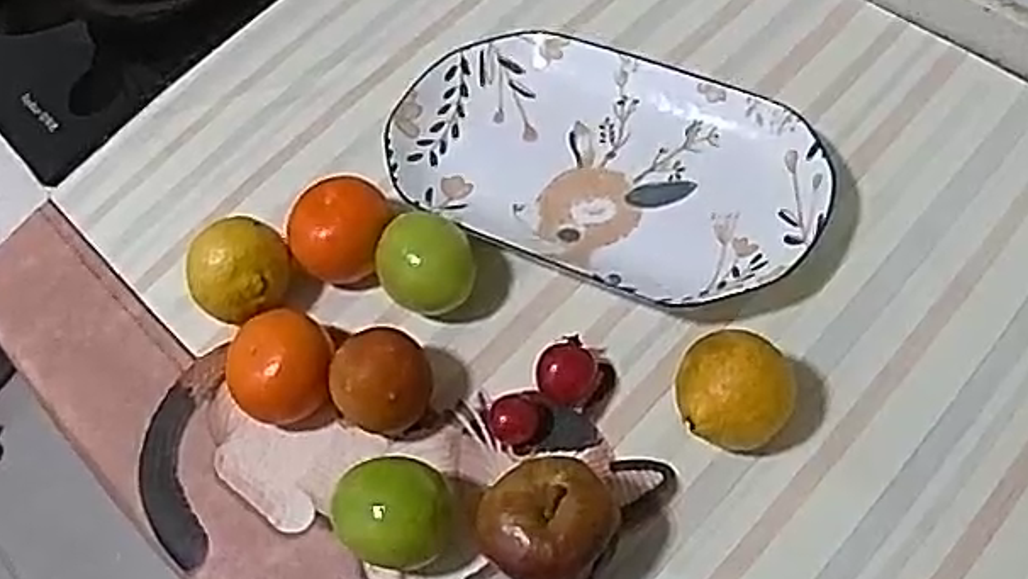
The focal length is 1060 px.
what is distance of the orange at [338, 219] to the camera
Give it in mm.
574
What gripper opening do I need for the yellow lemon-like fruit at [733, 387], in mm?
56
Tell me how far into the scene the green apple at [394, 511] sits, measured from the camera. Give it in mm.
482
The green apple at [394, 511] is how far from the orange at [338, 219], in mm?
182
